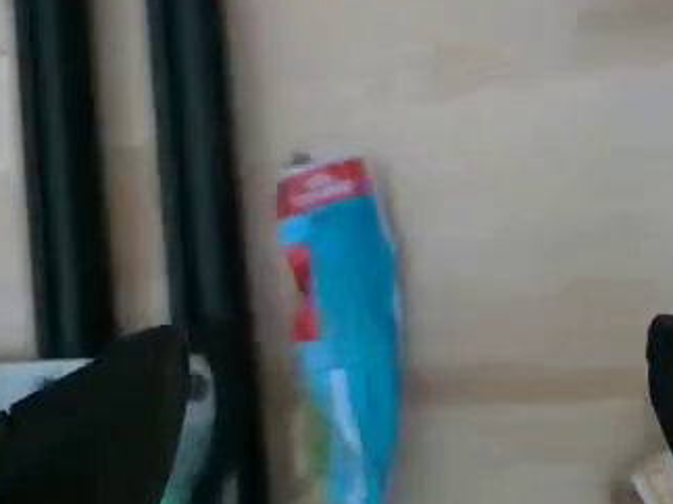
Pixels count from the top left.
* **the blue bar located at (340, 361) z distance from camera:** 0.214 m
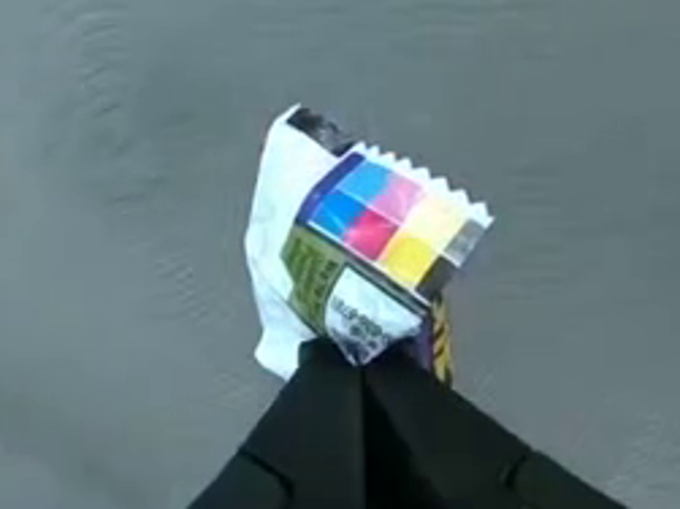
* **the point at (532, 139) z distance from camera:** 0.195 m
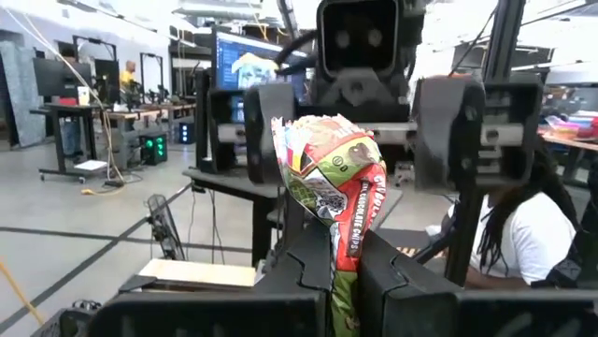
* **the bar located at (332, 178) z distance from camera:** 0.097 m
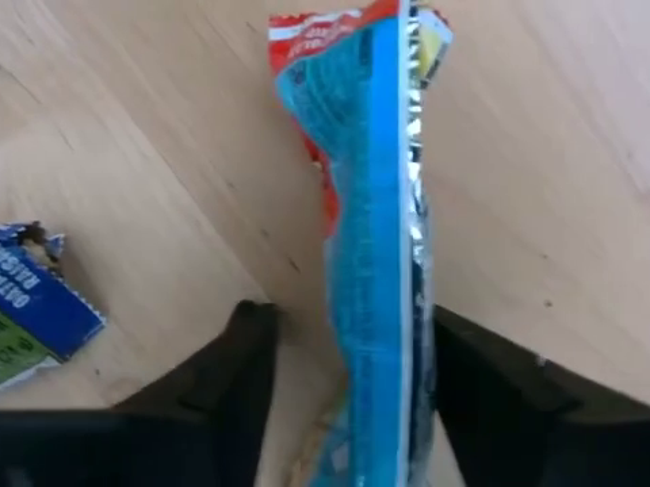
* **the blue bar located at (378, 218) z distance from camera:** 0.064 m
